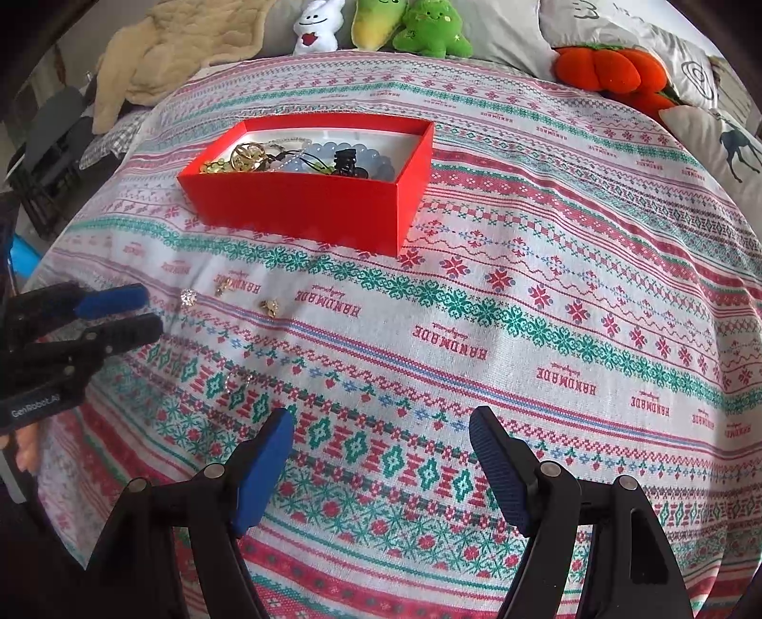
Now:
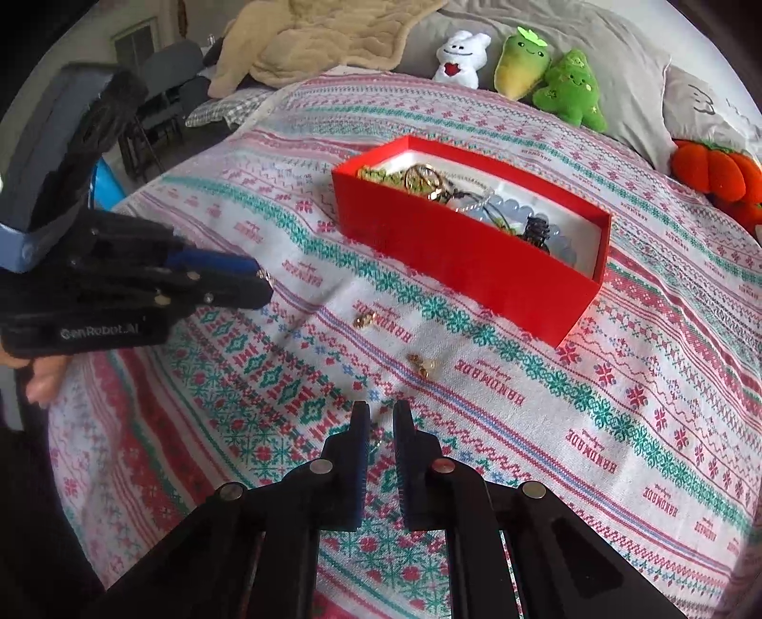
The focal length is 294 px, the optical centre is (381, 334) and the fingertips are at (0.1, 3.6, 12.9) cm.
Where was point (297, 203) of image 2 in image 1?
[166, 212]
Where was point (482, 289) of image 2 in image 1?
[316, 228]
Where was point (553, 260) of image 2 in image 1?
[359, 181]
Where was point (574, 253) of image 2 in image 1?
[392, 168]
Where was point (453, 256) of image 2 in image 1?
[285, 210]
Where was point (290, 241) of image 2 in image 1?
[164, 246]
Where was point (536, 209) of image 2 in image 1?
[356, 142]
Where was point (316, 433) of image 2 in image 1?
[196, 387]
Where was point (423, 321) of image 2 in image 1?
[268, 271]
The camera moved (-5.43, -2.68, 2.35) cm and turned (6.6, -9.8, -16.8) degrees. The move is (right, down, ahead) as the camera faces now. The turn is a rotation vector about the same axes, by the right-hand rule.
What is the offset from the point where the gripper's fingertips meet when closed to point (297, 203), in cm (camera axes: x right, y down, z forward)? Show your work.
In image 1: (166, 212)
Lens distortion: too large to triangulate
Depth by eye: about 22.0 cm
Right of the camera: about -7.0 cm
Down from the camera: about -10.9 cm
Offset = (right, down, depth) - fingertips = (-7.0, -10.9, 22.0) - (0.1, 3.6, 12.9) = (-7.1, -14.5, 9.1) cm
Between the fingers? no
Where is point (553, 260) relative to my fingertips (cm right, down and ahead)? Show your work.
In image 1: (359, 181)
Lens distortion: too large to triangulate
Depth by eye: about 11.8 cm
Right of the camera: about 8.1 cm
Down from the camera: about -3.5 cm
Offset = (right, down, depth) - fingertips = (8.1, -3.5, 11.8) - (0.1, 3.6, 12.9) = (8.0, -7.1, -1.1) cm
Between the fingers? no
